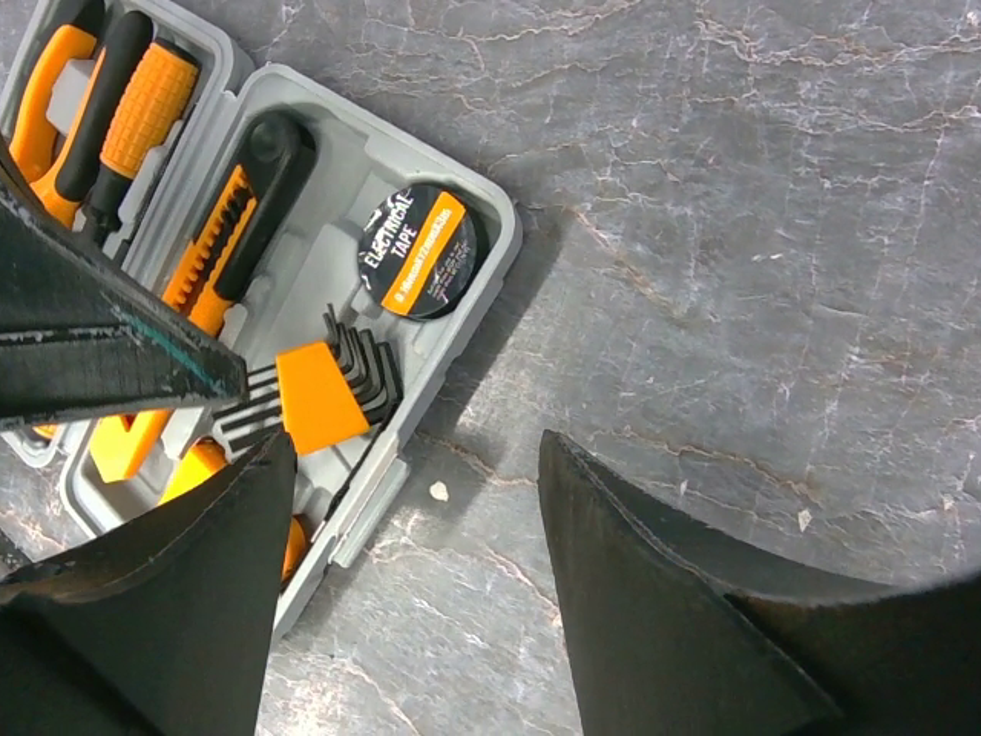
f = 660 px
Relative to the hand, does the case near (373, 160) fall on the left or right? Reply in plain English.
To bring the tool in line with the case near (373, 160), nudge it left.
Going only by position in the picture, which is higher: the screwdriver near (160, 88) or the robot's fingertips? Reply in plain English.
In the picture, the screwdriver near (160, 88) appears higher than the robot's fingertips.
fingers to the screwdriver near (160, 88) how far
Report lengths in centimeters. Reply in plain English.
Distance from the claw tips to the screwdriver near (160, 88) is estimated at 19.7 cm.
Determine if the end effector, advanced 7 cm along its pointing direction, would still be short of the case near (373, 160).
yes
